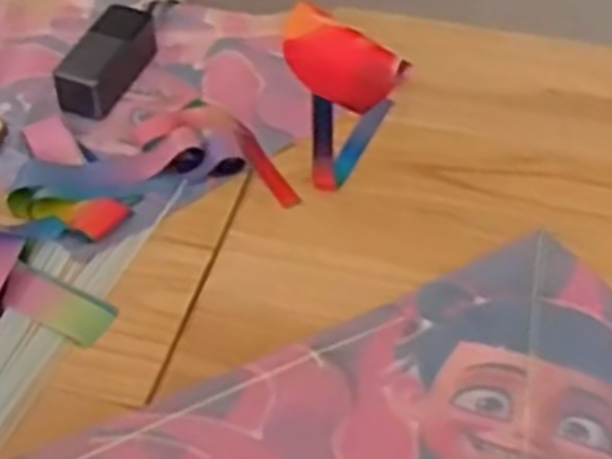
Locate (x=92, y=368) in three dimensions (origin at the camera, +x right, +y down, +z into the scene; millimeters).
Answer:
(-176, 115, 804)

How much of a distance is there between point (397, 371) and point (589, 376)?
15.2 cm

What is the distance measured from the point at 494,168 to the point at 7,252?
0.465m

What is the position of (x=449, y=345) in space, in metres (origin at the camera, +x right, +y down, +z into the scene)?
(0.117, 0.096, 0.822)

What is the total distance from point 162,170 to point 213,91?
124mm

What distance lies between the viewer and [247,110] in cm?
102.0

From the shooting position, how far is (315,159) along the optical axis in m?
0.968

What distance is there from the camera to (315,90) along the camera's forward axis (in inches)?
41.71

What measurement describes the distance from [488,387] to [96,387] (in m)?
0.313

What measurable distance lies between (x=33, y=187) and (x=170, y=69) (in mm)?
241

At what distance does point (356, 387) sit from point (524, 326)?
15.4 centimetres

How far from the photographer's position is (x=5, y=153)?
0.985 meters

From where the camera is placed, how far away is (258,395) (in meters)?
0.774

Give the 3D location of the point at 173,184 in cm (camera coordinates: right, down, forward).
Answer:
(-12.5, -4.1, 94.5)

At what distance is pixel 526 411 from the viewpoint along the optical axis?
0.777m

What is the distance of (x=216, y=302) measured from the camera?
0.863 metres

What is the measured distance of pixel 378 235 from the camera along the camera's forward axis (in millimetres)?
932

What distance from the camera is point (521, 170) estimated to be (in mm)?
984
